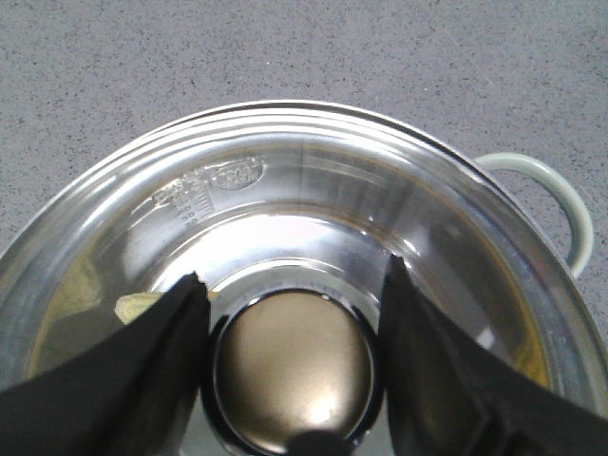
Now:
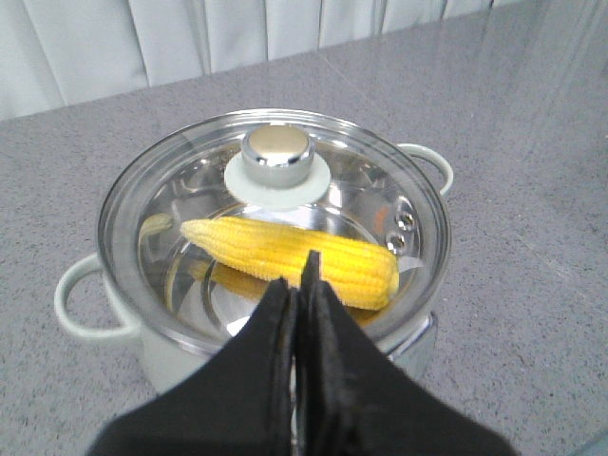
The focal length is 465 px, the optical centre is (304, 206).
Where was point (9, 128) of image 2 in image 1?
out of view
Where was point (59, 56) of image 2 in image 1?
out of view
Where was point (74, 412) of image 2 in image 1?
out of view
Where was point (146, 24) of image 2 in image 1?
out of view
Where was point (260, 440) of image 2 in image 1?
on the gripper
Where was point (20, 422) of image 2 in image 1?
out of view
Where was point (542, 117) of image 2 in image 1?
out of view
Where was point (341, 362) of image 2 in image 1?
on the gripper
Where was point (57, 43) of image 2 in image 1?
out of view
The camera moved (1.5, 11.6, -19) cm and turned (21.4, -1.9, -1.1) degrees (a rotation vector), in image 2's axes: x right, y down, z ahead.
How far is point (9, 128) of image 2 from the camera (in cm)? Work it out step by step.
In image 1: out of view, so can't triangulate
Depth by eye ≈ 61.8 cm
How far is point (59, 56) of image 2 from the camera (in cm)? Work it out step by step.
In image 1: out of view, so can't triangulate
Depth by eye ≈ 61.1 cm
